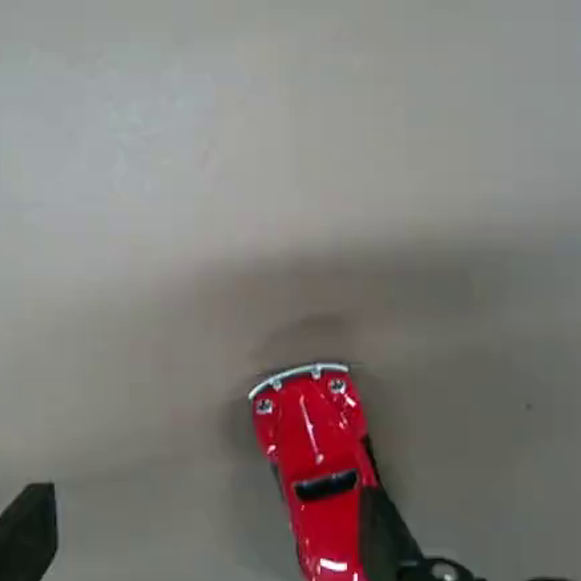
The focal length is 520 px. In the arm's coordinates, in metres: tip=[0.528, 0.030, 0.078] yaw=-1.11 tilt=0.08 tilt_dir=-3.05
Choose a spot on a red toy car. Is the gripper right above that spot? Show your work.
Red toy car: pixel (307, 411)
Going straight down, the gripper lands at: (227, 404)
Gap right in the image ≈ 0.034 m
Gap up in the image ≈ 0.005 m
Image right, in the arm's axes = (cos(yaw), sin(yaw)) = (cos(-1.11), sin(-1.11)) = (0.445, -0.896)
Image up, in the arm's axes = (-sin(yaw), cos(yaw)) = (0.896, 0.445)
Move = gap right · image right + gap up · image up = 0.034 · (0.445, -0.896) + 0.005 · (0.896, 0.445) = (0.020, -0.028) m
New position = tip + move = (0.528, 0.030) + (0.020, -0.028) = (0.548, 0.002) m
Length of the move = √(0.020² + (-0.028)²) = 0.034 m
Lined up (within 0.02 m)? 0.034 ≥ 0.02, so no
